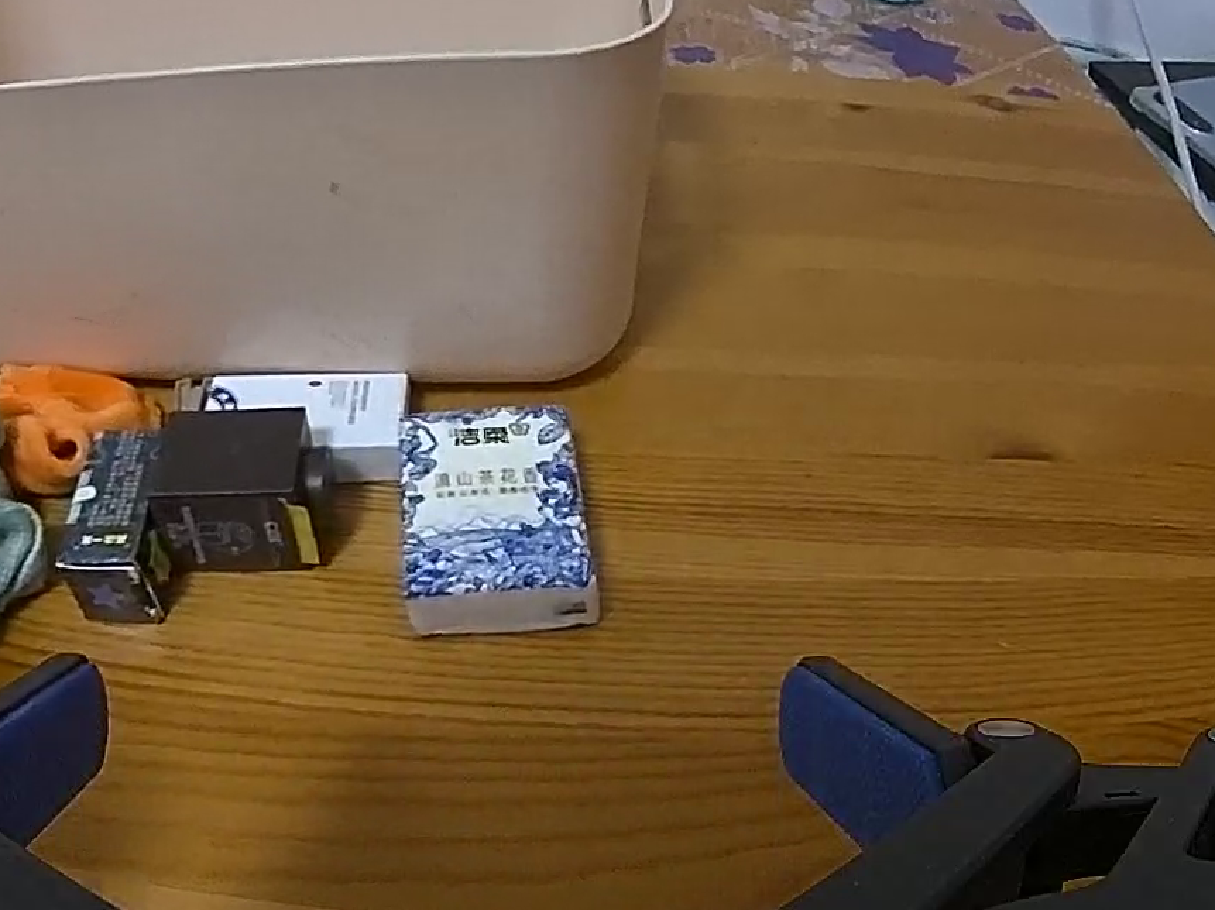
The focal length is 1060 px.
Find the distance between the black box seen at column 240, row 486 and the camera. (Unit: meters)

0.264m

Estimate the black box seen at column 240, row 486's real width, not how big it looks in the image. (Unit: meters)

0.046m

